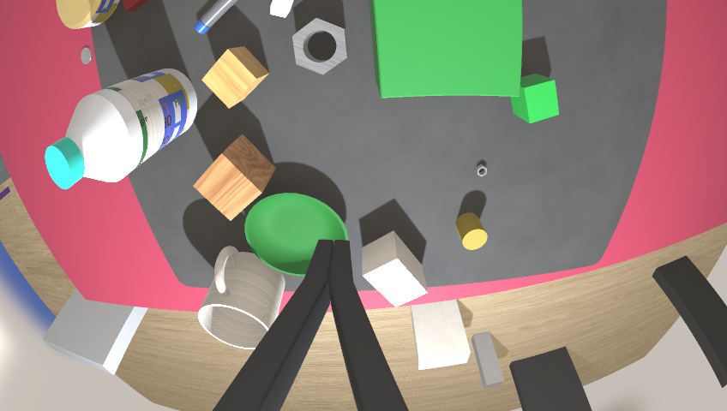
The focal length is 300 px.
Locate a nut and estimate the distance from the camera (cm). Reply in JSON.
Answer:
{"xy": [304, 51], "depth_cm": 19.7}

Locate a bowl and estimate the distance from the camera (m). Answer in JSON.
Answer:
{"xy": [291, 230], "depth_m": 0.303}

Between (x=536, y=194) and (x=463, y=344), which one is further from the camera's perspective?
(x=463, y=344)

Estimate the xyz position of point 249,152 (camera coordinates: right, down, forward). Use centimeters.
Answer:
(-10.0, -4.6, 24.3)

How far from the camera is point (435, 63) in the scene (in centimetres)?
14.5

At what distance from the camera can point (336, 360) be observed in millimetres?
2057

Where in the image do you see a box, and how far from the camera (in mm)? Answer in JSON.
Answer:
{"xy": [447, 47], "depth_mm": 140}

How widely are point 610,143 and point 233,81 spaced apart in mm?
382

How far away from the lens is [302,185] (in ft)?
0.913

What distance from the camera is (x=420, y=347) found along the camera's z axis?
1.393 m

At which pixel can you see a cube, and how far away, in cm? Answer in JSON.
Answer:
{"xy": [235, 75], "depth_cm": 19.0}

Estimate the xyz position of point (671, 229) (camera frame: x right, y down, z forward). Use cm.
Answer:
(55.4, 4.4, 32.1)

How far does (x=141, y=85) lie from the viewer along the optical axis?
16.4 centimetres

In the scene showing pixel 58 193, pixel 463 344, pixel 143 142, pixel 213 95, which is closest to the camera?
pixel 143 142

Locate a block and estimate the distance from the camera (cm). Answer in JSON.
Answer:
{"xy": [236, 177], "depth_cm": 22.2}

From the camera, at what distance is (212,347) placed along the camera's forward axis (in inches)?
80.37

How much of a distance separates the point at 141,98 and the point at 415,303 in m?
0.375

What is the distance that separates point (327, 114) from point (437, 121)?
3.73 inches

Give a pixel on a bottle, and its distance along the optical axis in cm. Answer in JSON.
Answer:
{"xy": [123, 128], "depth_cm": 14.0}

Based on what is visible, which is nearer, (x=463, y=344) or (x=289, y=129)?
(x=289, y=129)

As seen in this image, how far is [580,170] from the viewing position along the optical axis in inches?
10.51

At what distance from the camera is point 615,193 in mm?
282

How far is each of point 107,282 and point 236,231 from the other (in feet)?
1.133
